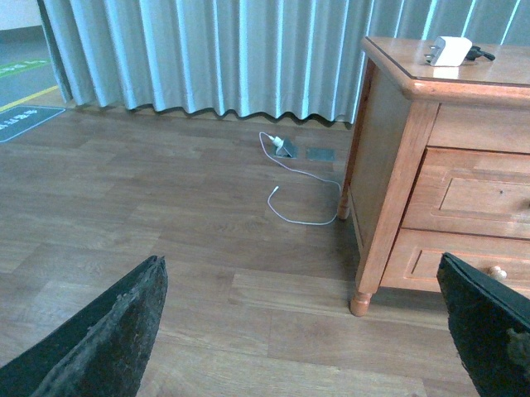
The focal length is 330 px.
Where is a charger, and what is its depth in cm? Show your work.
Location: (449, 52)
Edges: (431, 51), (468, 51)
Apparent size = 468 - 431 = 37 px
Real size: about 5.1 cm
Depth = focal length * real size / apparent size = 330 * 5.1 / 37 = 45.5 cm
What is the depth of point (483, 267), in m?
0.591
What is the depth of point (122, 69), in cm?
163.1
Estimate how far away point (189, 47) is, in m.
1.559
